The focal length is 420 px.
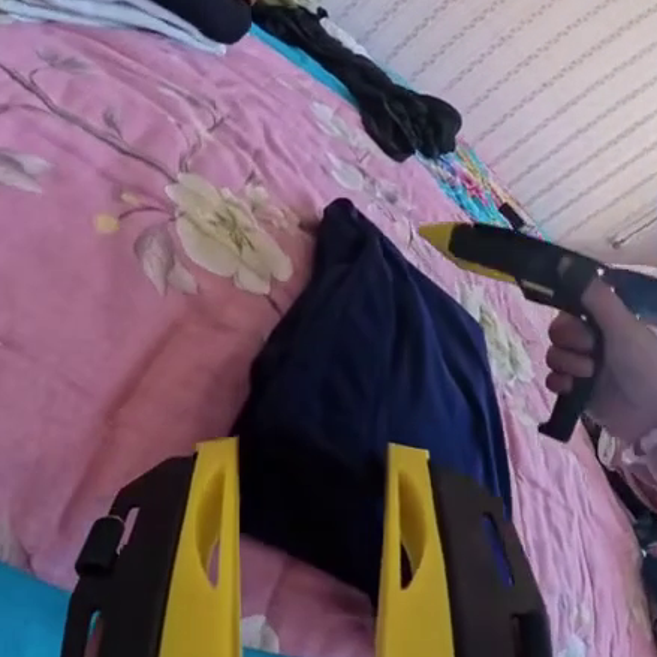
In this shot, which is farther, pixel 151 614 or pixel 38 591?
pixel 38 591

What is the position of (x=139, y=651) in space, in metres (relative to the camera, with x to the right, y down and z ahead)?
(-0.032, 0.052, 0.052)

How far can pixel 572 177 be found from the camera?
1.942 meters

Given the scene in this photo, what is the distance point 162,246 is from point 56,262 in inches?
2.62

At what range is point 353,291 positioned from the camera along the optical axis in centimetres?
28.2

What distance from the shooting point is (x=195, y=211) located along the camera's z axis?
0.922ft

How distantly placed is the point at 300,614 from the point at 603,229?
8.263 ft

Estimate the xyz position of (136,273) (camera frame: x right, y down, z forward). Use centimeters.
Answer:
(-10.4, -3.4, 22.1)

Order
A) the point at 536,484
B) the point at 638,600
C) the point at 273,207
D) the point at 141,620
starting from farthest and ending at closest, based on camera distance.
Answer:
the point at 638,600
the point at 536,484
the point at 273,207
the point at 141,620

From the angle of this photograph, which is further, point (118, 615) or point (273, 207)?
point (273, 207)

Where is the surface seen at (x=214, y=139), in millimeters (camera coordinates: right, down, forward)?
(-97, -171, 358)

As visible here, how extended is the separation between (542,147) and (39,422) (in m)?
2.303

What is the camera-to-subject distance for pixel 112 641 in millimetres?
53

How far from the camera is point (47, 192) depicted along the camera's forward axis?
213mm

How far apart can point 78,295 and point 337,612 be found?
0.214m

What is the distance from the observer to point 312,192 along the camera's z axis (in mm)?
432

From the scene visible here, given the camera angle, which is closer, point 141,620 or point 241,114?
point 141,620

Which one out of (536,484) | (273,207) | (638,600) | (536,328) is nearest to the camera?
(273,207)

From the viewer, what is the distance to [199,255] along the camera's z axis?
26.1 centimetres

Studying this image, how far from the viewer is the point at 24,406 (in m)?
0.146

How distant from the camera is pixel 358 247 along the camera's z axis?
1.105ft

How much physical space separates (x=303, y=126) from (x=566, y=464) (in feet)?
1.901

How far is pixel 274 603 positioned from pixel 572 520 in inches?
17.66
